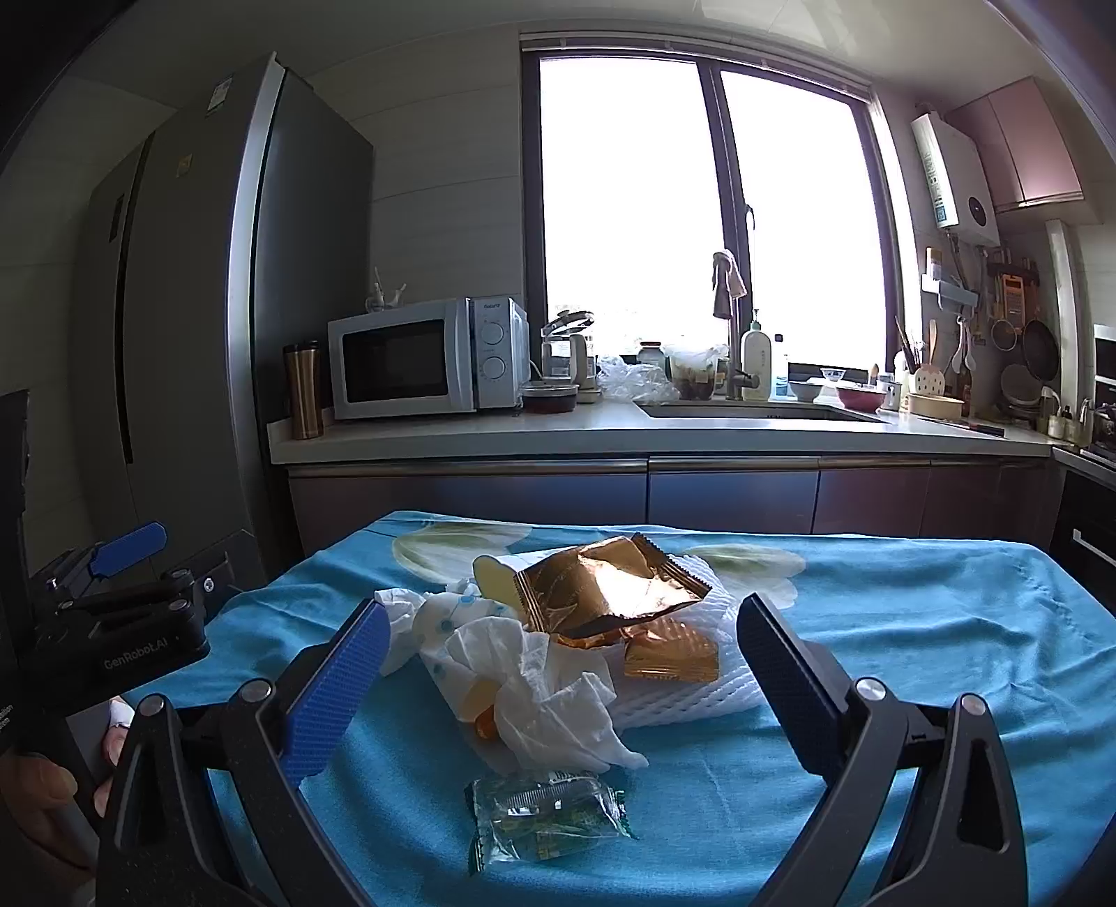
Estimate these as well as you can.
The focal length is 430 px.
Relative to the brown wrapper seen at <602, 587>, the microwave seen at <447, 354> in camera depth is farther.
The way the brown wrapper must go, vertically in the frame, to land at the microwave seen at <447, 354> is up.
